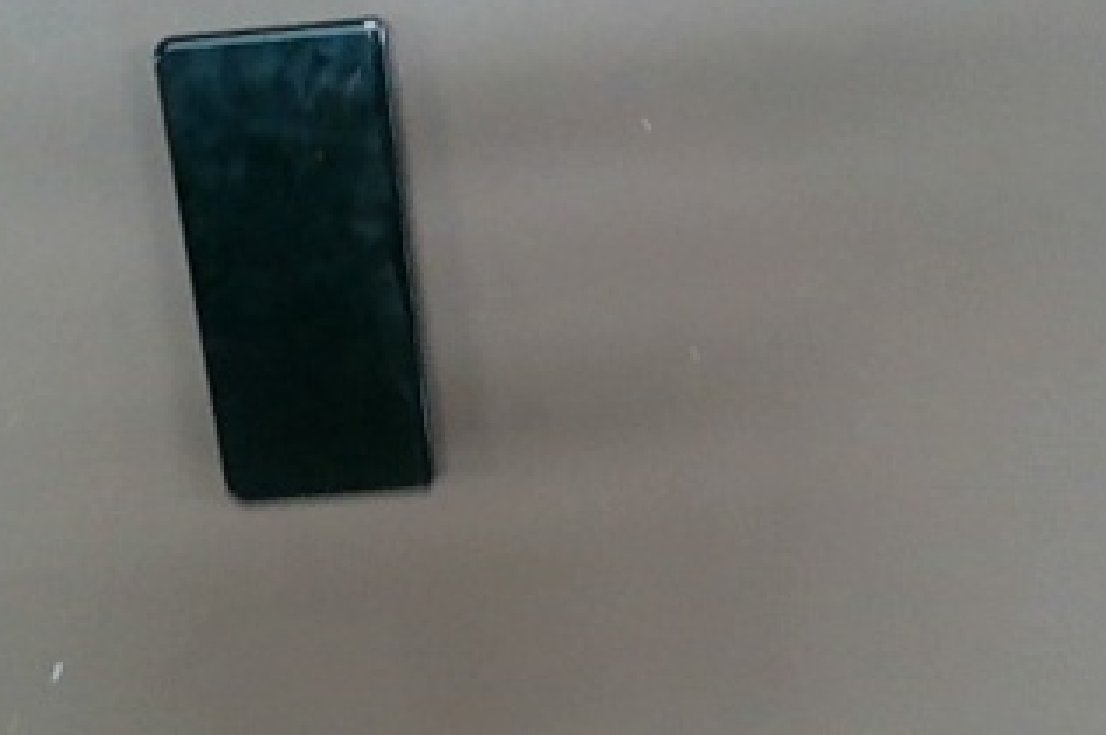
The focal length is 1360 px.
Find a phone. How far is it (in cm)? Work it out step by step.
Position in the image: (281, 117)
Opposite edges: (268, 30), (320, 496)
Apparent size = √((320 − 268)² + (496 − 30)²) = 469 px
Real size ≈ 15.5 cm
Depth = focal length × real size ÷ apparent size = 1360 × 15.5 ÷ 469 = 44.9 cm
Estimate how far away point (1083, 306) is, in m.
0.465
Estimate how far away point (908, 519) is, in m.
0.490
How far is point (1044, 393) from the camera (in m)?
0.476
